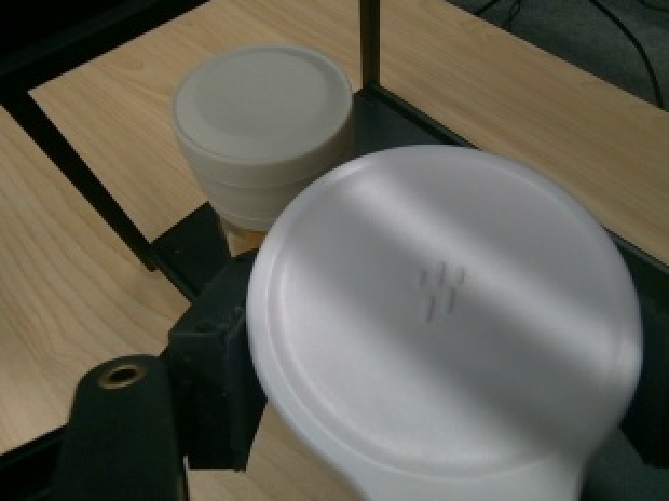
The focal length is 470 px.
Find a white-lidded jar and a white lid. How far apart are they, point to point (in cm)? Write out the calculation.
White-lidded jar: at (264, 104), depth ≈ 14.2 cm
White lid: at (445, 314), depth ≈ 5.9 cm
Gap across the image ≈ 6.6 cm
Depth gap = 14.2 − 5.9 = 8.3 cm
Total distance = √(gap across the image² + depth gap²) = √(6.6² + 8.3²) = 10.6 cm
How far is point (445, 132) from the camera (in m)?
0.32
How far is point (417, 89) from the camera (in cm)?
37.3
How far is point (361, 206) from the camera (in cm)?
6.8
